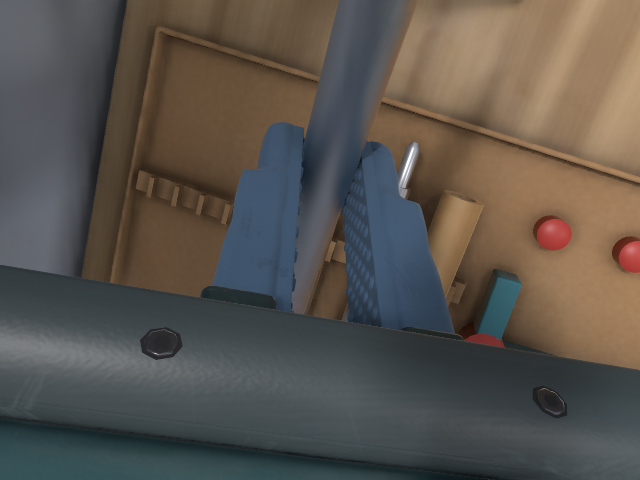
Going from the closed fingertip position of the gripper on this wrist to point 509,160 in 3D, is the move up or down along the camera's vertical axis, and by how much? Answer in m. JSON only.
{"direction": "up", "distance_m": 0.031}

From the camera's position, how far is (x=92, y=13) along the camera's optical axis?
35.4 cm

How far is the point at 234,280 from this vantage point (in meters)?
0.088

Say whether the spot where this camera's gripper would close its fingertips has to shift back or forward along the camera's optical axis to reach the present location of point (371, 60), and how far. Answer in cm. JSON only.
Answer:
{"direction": "back", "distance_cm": 4.4}

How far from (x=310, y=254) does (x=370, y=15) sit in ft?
0.259

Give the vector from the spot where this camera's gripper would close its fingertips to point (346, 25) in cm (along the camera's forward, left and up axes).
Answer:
(-4.7, -0.4, 2.1)

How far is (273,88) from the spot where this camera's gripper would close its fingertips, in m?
0.234

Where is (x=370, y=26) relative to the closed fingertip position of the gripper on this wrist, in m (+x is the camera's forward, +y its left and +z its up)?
(-0.050, -0.009, 0.020)

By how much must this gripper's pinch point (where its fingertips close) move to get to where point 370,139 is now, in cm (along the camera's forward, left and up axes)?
(20.9, -3.5, 4.9)

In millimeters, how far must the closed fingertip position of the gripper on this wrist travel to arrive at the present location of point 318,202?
17

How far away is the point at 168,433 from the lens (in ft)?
0.171

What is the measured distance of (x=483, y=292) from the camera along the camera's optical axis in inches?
14.59

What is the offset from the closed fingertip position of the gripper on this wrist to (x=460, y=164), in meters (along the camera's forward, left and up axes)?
(0.201, -0.098, 0.030)

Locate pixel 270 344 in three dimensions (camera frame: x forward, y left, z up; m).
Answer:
(0.063, 0.006, -0.013)

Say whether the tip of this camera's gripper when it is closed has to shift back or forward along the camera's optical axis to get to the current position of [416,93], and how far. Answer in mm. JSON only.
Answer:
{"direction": "forward", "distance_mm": 199}

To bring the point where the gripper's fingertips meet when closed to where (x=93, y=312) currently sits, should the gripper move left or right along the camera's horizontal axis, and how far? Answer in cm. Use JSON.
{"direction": "left", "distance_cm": 2.9}

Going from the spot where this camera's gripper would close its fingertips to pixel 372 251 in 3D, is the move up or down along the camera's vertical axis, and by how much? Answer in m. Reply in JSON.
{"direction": "down", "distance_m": 0.026}

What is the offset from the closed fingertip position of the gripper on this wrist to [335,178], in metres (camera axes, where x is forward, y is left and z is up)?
(-0.017, -0.003, -0.007)
